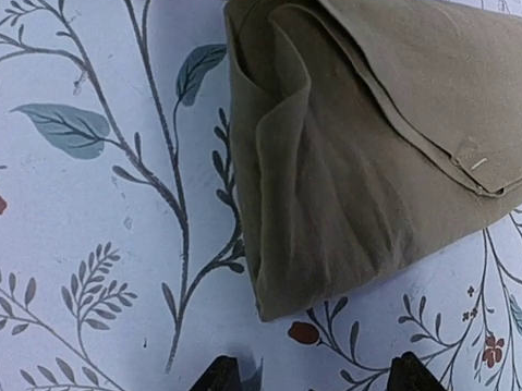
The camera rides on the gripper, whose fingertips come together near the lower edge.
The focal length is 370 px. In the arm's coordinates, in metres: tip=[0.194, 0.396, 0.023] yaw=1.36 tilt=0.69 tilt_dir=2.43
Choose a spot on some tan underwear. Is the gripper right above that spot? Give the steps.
Tan underwear: pixel (396, 119)
Going straight down, the gripper lands at: (295, 354)
Error right in the image ≈ 0.035 m
Error up in the image ≈ 0.077 m
Image right, in the arm's axes = (cos(yaw), sin(yaw)) = (cos(1.36), sin(1.36)) = (0.209, 0.978)
Image up, in the arm's axes = (-sin(yaw), cos(yaw)) = (-0.978, 0.209)
Move = error right × image right + error up × image up = 0.035 × (0.209, 0.978) + 0.077 × (-0.978, 0.209) = (-0.068, 0.050) m
Goal = tip + move = (0.194, 0.396) + (-0.068, 0.050) = (0.126, 0.446) m
Distance to move = √((-0.068)² + 0.050²) = 0.084 m
Lined up (within 0.02 m)? 0.084 ≥ 0.02, so no
